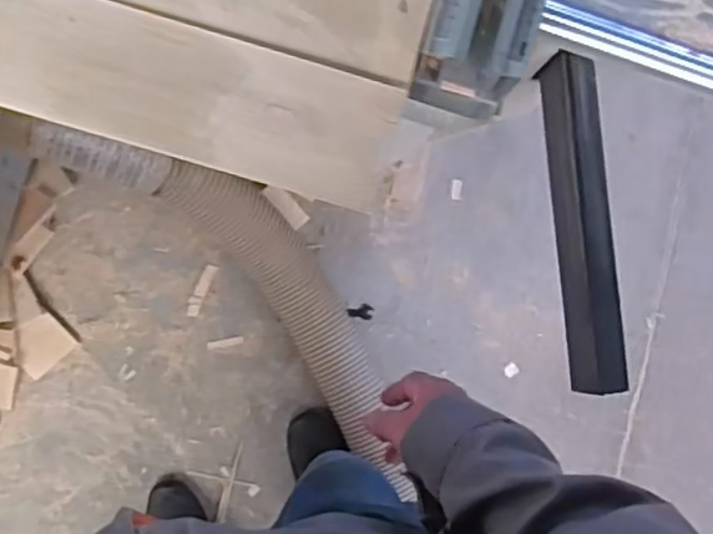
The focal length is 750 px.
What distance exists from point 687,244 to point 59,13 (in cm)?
123.0

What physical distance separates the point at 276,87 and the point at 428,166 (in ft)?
2.872

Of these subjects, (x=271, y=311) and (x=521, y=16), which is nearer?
(x=521, y=16)

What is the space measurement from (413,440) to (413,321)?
30.58 inches

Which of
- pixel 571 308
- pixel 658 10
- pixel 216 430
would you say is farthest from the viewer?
pixel 216 430

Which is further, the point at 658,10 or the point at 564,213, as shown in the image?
the point at 564,213

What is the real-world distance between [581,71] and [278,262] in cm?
58.5

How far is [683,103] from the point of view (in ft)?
4.604

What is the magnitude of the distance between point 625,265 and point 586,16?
86.3 centimetres

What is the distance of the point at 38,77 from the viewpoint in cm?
53.2

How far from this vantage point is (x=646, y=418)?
4.579 feet

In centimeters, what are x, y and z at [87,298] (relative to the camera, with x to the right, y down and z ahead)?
(-46.3, 5.6, 132.1)

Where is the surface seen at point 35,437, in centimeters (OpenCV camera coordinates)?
(-54.1, 29.0, 128.4)

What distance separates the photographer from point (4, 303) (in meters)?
1.273

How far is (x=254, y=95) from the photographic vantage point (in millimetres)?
541

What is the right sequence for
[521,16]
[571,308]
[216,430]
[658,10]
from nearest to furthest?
[521,16], [658,10], [571,308], [216,430]

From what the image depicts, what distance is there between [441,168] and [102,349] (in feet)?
2.239

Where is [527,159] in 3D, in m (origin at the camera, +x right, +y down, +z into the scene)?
(0.312, -0.193, 1.368)

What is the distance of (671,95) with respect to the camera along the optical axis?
1.401m

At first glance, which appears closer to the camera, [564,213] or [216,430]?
[564,213]

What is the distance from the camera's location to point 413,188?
1.387 meters

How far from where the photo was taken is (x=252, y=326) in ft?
4.320

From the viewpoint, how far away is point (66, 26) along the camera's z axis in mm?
537
